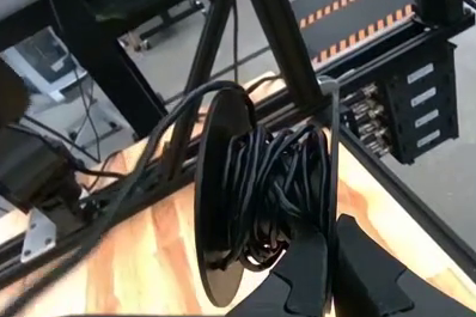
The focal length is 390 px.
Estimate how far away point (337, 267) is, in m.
0.091
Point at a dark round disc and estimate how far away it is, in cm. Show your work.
Pixel: (226, 123)
Edge pixels: (215, 304), (226, 91)
Size in the image = √((226 - 215)² + (304 - 91)²) = 213 px
True size ≈ 7.1 cm
Distance = focal length × true size / size in the image = 390 × 7.1 / 213 = 13.0 cm
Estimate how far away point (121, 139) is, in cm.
216.6
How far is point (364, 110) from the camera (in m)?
0.595
